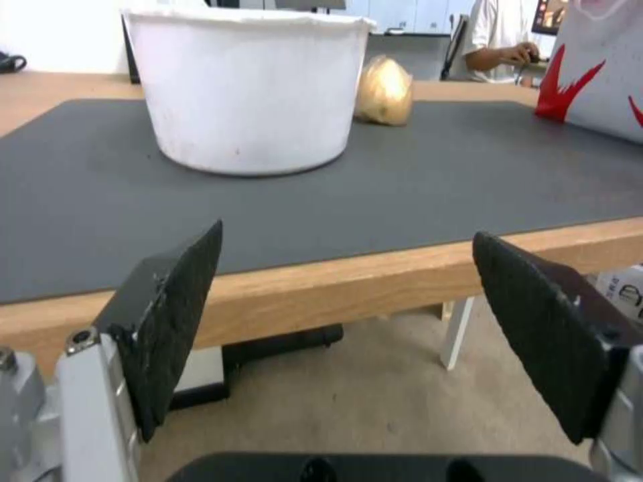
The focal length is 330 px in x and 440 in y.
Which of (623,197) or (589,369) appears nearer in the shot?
(589,369)

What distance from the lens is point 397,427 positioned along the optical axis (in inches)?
41.09

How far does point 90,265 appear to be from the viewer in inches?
7.08

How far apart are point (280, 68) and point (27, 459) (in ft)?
0.714

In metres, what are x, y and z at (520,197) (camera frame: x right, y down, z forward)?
(0.178, -0.031, 0.290)

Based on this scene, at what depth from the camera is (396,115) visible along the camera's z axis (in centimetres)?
43.3

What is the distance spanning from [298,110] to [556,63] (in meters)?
0.490

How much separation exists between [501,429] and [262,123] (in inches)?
45.28

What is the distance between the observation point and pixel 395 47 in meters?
3.003

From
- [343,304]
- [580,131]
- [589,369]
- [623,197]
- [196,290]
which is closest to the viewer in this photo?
[589,369]

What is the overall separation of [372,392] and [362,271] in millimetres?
1027

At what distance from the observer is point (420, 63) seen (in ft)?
10.302

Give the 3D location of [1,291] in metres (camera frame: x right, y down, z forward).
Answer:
(-0.160, 0.018, 0.160)

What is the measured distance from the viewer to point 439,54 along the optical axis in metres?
3.154

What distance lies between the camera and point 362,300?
0.193 meters

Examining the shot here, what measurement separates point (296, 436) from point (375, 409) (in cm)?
27.3

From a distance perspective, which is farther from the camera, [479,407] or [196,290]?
[479,407]

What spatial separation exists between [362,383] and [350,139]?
913mm

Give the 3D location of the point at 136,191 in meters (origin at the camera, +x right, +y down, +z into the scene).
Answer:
(-0.143, -0.030, 0.249)

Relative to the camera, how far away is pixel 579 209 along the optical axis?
282 millimetres

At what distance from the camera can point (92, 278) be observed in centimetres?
17.2

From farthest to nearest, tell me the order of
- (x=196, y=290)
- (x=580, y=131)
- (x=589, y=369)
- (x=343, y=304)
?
(x=580, y=131), (x=343, y=304), (x=196, y=290), (x=589, y=369)

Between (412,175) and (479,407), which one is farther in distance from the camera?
(479,407)
